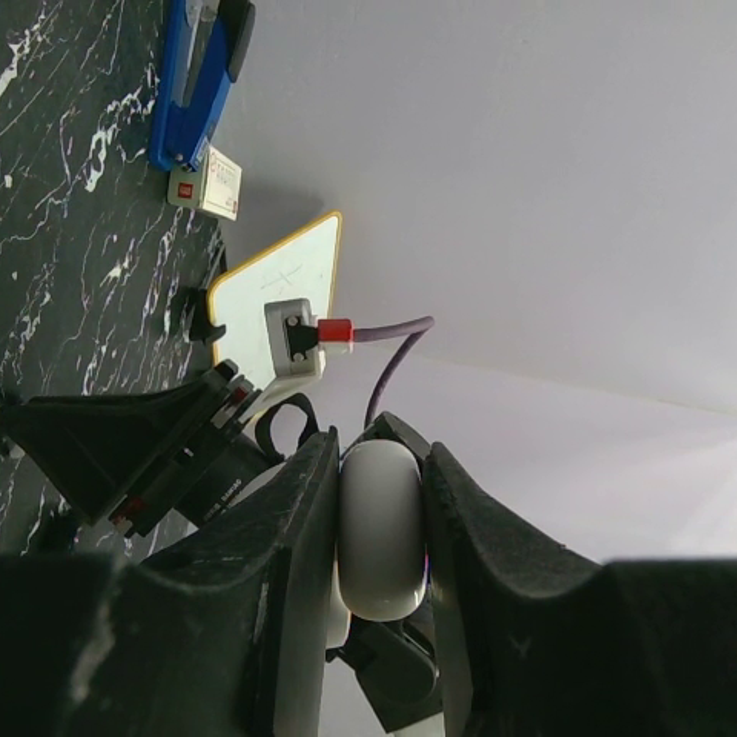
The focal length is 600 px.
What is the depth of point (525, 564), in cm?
7.4
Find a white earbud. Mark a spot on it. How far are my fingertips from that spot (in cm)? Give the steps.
Where the fingertips would meet: pixel (379, 449), depth ~ 14.9 cm
White earbud: pixel (383, 528), depth ~ 12.8 cm
Ahead = object depth - fingertip depth = 12.8 - 14.9 = -2.1 cm
Right of the fingertips ~ 0.1 cm
Down from the fingertips ~ 1.4 cm
Straight-line distance = sqrt(ahead**2 + right**2 + down**2) = sqrt((-2.1)**2 + 0.1**2 + 1.4**2) = 2.5 cm
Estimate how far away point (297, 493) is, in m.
0.104
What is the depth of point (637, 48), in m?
0.506
